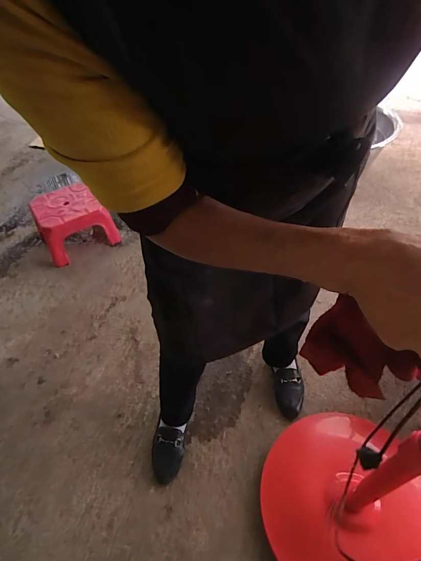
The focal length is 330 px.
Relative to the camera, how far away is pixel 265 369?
105.7cm

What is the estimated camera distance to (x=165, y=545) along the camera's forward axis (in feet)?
2.542

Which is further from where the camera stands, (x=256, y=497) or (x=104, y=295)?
(x=104, y=295)

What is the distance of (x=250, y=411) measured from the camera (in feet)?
3.191

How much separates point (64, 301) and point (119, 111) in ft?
3.965

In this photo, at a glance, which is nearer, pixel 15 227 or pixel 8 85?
pixel 8 85

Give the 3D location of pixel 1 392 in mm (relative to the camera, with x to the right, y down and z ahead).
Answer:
(-659, 354, 1043)

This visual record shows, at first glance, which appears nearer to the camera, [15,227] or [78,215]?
[78,215]

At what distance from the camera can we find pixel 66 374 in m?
1.078

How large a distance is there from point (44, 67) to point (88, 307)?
3.843ft

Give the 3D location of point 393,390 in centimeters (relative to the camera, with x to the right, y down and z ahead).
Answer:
(53.8, 32.3, 97.3)

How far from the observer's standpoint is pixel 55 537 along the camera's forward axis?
791mm

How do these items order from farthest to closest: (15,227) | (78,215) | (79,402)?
(15,227), (78,215), (79,402)

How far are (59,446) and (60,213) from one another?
0.879 metres

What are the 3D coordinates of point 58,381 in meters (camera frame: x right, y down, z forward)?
(-0.488, 0.326, 1.061)

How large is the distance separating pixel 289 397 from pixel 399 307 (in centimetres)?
80.0

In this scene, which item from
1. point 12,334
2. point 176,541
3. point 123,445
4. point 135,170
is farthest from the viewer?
point 12,334

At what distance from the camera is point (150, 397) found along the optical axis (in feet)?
3.340

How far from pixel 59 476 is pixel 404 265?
995 millimetres

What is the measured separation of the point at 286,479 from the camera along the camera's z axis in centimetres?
82.0

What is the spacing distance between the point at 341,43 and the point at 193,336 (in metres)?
0.509

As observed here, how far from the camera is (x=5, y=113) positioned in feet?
7.639

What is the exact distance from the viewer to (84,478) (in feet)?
2.852
